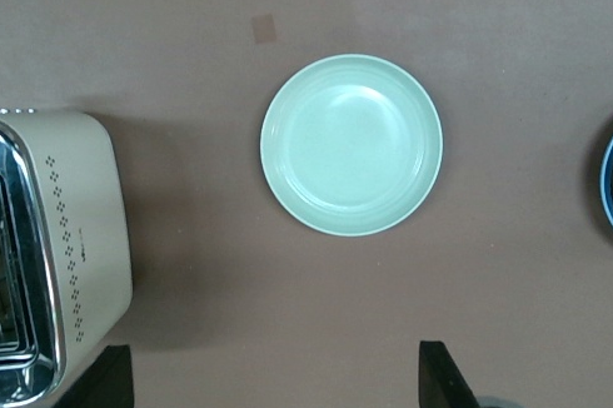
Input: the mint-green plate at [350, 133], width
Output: About 20.0cm.
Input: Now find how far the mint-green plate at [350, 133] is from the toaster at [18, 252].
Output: About 34.0cm.
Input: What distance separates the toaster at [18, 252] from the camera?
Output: About 38.2cm.
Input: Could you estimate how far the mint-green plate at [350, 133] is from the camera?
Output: About 54.5cm.
